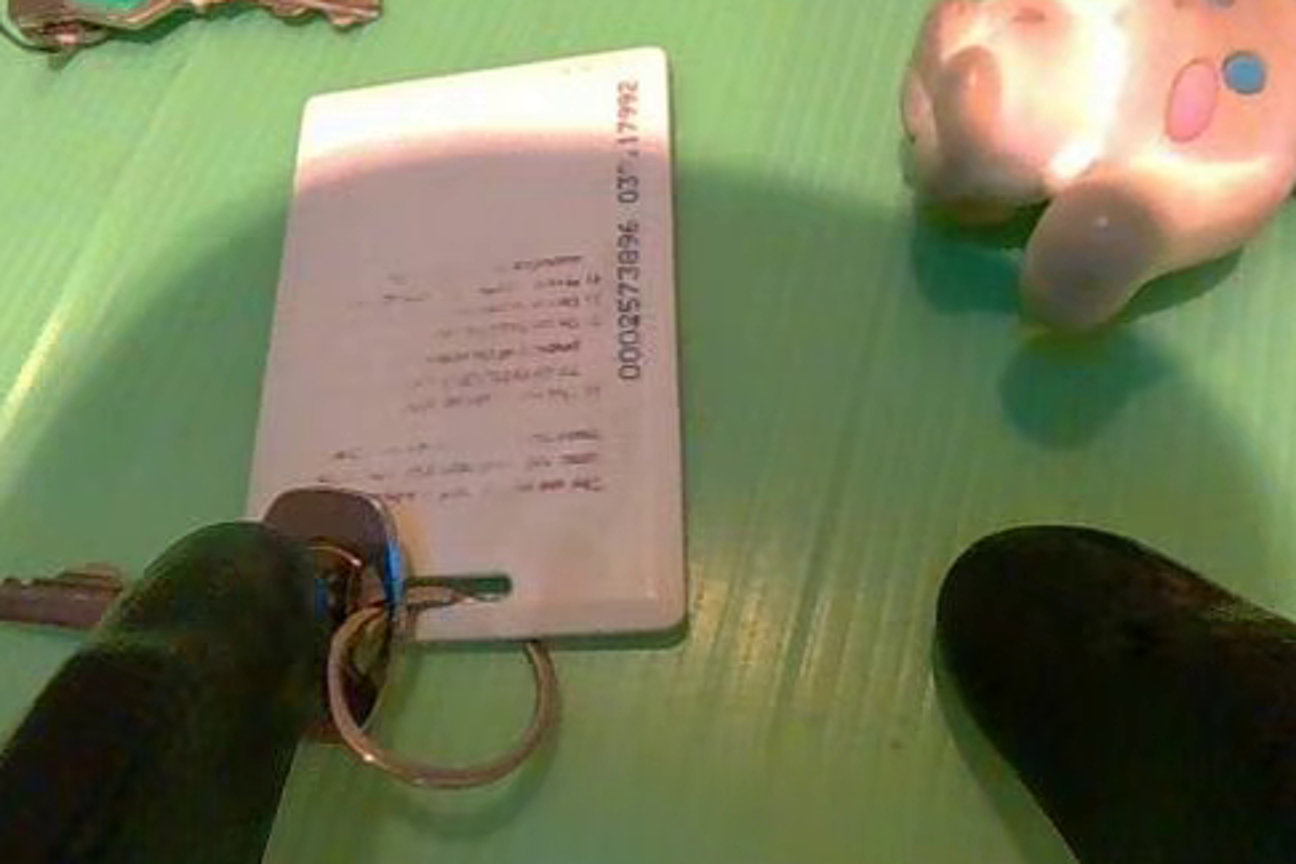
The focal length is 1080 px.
1. How wide is the white key card where the fingers would close on it?
[1] 8.0 inches
[2] 3.9 inches
[3] 1.9 inches
3
2. What is the depth value of the white plush charm?
[1] 4.1 inches
[2] 7.0 inches
1
3. For this image, determine the depth of the white key card.
[1] 4.9 inches
[2] 7.5 inches
1
